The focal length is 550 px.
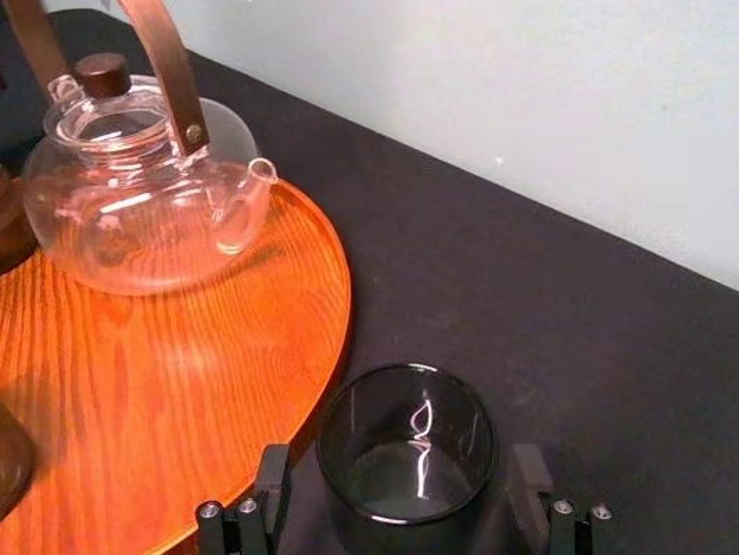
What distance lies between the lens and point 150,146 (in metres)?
0.29

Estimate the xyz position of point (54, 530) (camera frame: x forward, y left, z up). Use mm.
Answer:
(231, 135, -109)

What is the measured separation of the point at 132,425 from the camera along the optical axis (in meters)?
0.27

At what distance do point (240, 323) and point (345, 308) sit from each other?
62mm

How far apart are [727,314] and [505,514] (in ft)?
0.59

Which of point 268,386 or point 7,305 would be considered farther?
point 7,305

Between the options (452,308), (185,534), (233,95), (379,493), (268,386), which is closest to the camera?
(185,534)

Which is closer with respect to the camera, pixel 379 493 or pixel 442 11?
pixel 379 493

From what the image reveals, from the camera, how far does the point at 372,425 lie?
237mm

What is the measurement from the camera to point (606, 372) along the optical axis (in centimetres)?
27.6

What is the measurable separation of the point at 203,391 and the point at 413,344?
4.47 inches

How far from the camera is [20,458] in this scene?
0.24m

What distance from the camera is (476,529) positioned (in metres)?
0.21

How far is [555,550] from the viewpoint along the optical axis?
14.0 centimetres

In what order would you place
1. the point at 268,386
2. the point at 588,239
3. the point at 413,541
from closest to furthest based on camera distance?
1. the point at 413,541
2. the point at 268,386
3. the point at 588,239

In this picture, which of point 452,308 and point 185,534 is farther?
point 452,308

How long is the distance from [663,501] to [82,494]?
255 millimetres

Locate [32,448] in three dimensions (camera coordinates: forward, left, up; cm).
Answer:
(25.8, 16.0, -8.1)

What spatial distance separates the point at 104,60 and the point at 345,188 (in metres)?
0.18

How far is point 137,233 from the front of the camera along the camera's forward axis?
29.8 centimetres

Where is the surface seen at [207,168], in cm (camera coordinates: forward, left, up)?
(30.1, 8.8, 5.9)

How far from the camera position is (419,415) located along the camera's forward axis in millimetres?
236

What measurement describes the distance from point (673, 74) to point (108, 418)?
34.3 cm
